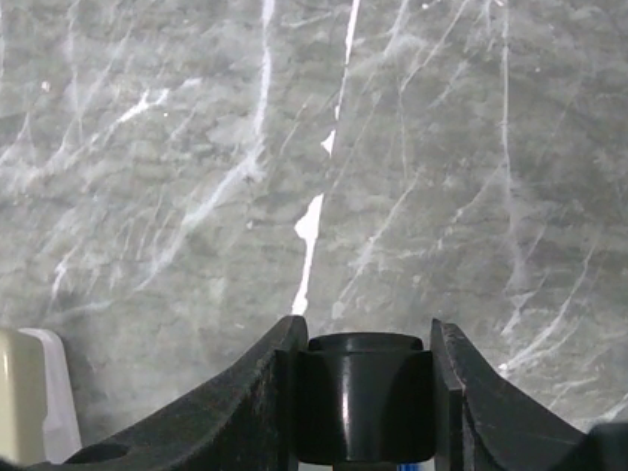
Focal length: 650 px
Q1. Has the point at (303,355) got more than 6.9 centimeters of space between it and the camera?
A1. Yep

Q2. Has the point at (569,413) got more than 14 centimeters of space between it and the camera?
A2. Yep

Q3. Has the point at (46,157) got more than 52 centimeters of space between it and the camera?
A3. Nope

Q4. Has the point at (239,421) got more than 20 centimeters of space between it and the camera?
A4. Nope

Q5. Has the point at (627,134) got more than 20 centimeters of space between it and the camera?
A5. Yep

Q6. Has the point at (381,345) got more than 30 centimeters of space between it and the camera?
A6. Nope

